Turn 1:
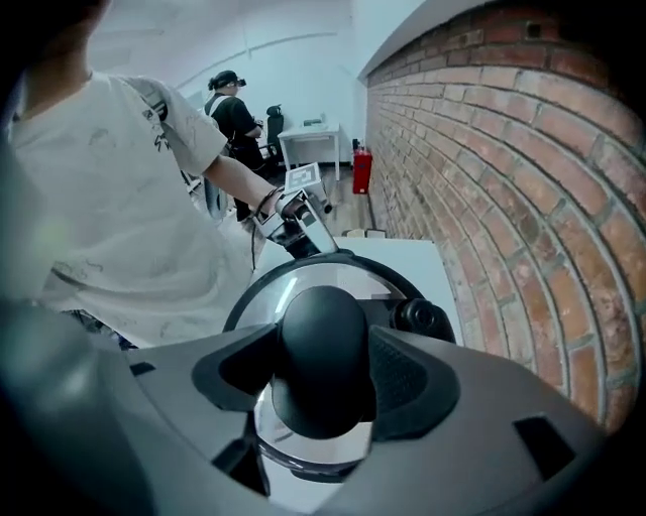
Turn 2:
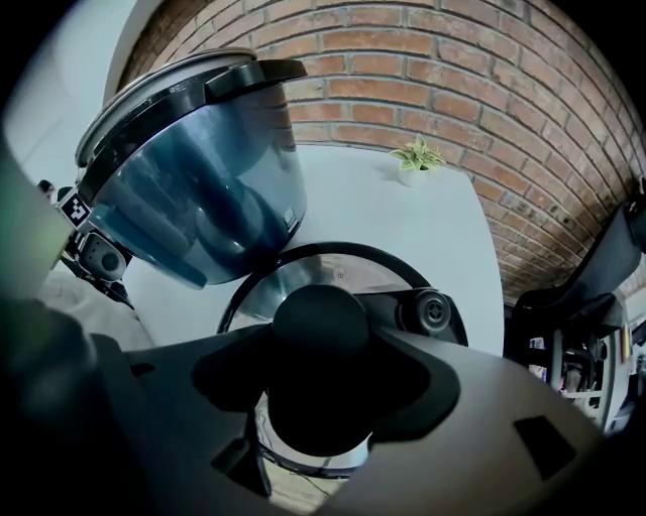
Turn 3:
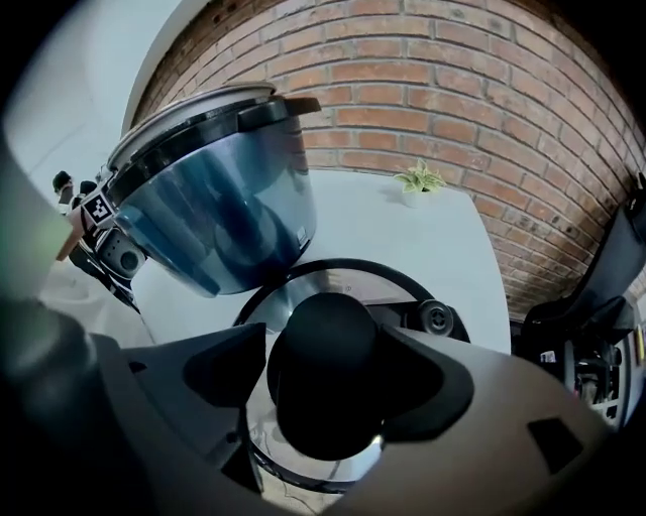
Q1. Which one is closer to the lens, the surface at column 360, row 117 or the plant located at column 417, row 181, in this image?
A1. The plant located at column 417, row 181 is nearer the lens.

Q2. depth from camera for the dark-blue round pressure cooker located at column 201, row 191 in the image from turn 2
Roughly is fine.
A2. Maybe 0.08 m.

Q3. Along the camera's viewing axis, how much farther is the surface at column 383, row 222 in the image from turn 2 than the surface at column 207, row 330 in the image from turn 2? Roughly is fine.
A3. It's 0.08 m farther away.

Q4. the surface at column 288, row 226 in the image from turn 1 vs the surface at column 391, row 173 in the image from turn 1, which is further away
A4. the surface at column 391, row 173 in the image from turn 1

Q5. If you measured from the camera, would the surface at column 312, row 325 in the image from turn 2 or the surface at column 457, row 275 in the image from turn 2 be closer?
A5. The surface at column 312, row 325 in the image from turn 2 is closest.

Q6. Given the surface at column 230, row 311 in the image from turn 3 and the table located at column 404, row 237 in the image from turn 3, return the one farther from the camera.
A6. My answer is the table located at column 404, row 237 in the image from turn 3.

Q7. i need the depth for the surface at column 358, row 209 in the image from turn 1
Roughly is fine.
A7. 1.71 m, roughly.

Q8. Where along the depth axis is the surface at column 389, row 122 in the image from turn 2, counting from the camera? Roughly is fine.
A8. About 0.28 m.

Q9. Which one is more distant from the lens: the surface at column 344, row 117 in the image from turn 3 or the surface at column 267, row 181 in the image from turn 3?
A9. The farther one is the surface at column 344, row 117 in the image from turn 3.

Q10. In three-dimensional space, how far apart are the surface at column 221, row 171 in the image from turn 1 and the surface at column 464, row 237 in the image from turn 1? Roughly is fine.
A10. 0.62 m or so.

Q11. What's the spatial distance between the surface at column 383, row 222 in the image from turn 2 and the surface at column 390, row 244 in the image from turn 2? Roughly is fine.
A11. They're about 0.04 m apart.

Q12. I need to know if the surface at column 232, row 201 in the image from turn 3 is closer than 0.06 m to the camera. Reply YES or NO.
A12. NO

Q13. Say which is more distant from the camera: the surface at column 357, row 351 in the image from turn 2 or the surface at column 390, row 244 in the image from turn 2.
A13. It would be the surface at column 390, row 244 in the image from turn 2.

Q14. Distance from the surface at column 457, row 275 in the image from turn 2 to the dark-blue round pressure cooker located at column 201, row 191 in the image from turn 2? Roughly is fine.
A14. It comes to 0.28 m.

